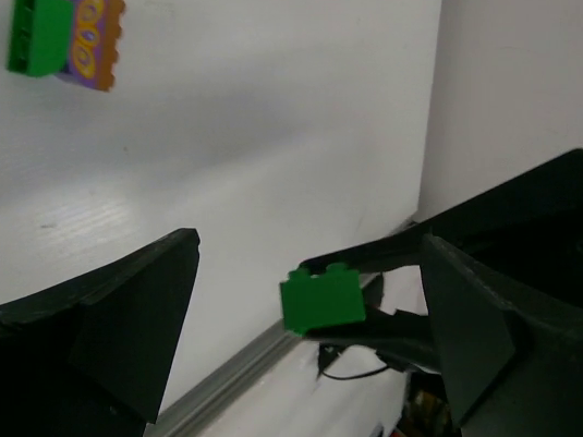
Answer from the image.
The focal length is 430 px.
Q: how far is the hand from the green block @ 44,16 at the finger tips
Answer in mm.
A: 210mm
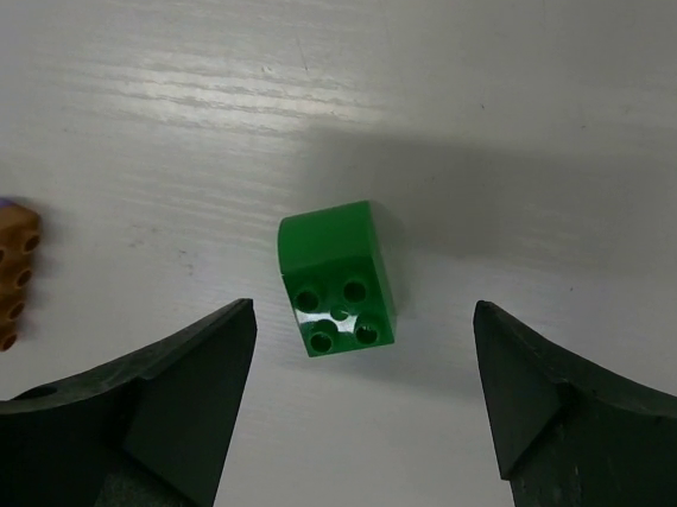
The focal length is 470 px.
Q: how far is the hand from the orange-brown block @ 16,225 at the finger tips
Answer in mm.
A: 128mm
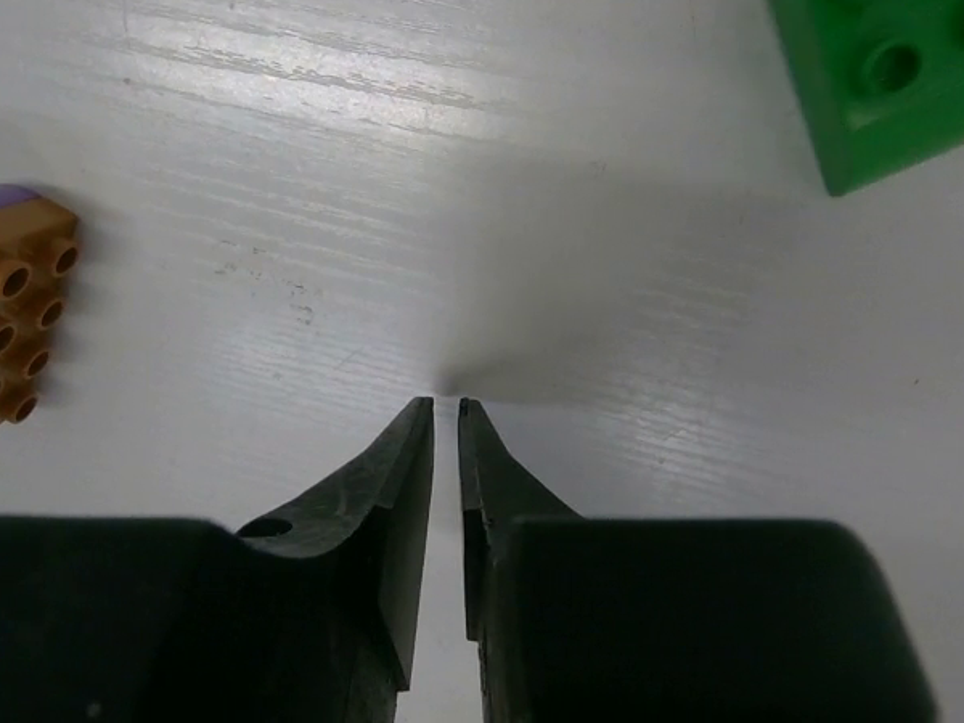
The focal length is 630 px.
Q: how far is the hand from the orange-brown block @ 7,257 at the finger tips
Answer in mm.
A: 99mm
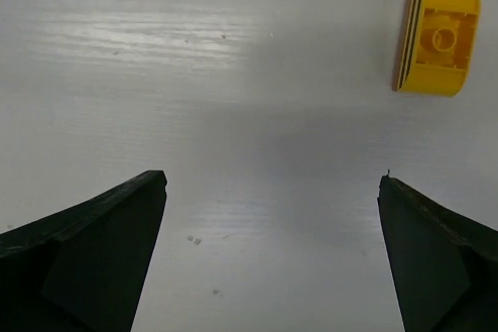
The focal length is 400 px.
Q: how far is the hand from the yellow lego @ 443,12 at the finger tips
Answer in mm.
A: 136mm
